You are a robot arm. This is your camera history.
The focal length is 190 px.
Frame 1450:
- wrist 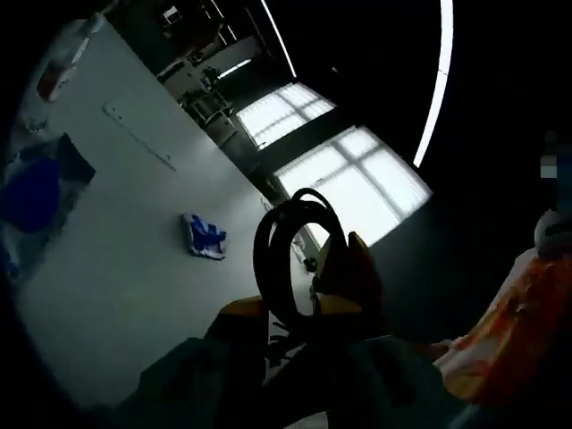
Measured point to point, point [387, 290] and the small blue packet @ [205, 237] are 2.170 m apart.
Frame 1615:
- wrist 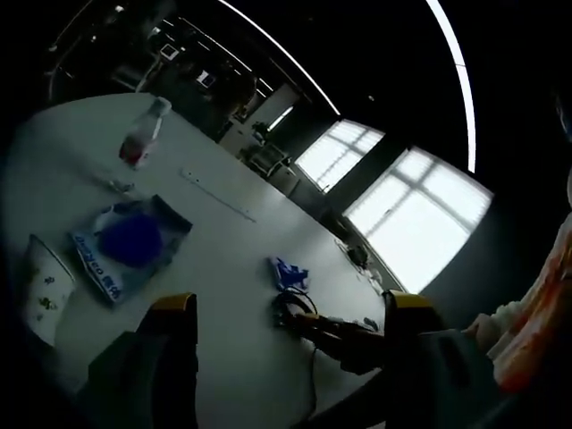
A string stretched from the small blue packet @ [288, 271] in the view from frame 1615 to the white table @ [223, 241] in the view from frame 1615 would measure 0.181 m.
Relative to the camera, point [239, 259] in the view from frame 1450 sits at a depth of 0.535 m.
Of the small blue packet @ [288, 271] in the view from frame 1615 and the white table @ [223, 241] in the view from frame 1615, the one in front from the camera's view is the white table.
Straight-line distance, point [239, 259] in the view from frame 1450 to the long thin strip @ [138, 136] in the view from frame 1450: 0.451 m.
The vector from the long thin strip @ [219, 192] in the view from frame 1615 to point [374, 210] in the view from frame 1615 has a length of 2.638 m.
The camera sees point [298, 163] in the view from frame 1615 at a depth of 4.758 m.
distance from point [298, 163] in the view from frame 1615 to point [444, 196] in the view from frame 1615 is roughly 3.547 m
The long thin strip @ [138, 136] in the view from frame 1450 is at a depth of 0.326 m.
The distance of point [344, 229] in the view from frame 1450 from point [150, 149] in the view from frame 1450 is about 2.311 m.
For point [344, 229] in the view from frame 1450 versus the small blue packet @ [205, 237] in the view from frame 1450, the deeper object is point [344, 229] in the view from frame 1450.
